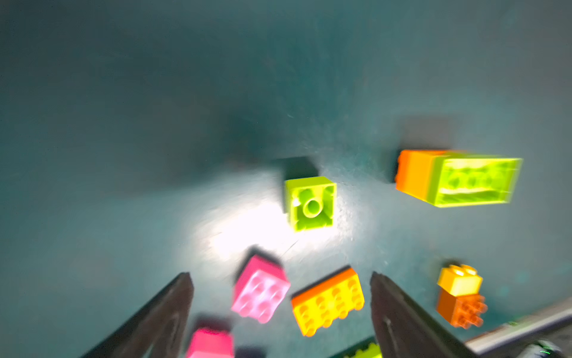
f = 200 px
Report the depth value at the spot at pixel (99, 92). I need it in inches. Answer: 4.7 in
From where the camera sits, does the spot at pixel (245, 62) lie nearer than the spot at pixel (388, 305)? Reply YES or NO. Answer: NO
In terms of distance to the camera, which is greater: the spot at pixel (304, 65) or the spot at pixel (395, 316)? Answer: the spot at pixel (304, 65)
Which of the spot at pixel (92, 210) and the spot at pixel (441, 83) is at the greater distance from the camera? Answer: the spot at pixel (441, 83)
What is the direct line distance between the spot at pixel (304, 65) and the spot at pixel (441, 83), in inches? Answer: 4.8 in
